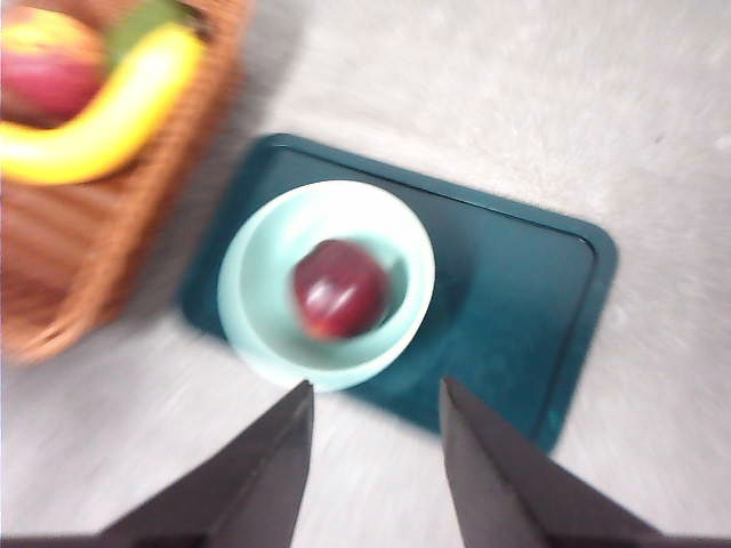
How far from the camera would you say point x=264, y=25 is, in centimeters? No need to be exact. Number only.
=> 43
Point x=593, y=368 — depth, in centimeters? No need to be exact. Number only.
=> 31
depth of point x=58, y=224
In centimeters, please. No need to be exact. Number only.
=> 40
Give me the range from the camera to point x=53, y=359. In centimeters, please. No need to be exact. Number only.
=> 38
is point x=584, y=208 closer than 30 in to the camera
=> Yes
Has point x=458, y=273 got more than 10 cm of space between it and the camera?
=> Yes
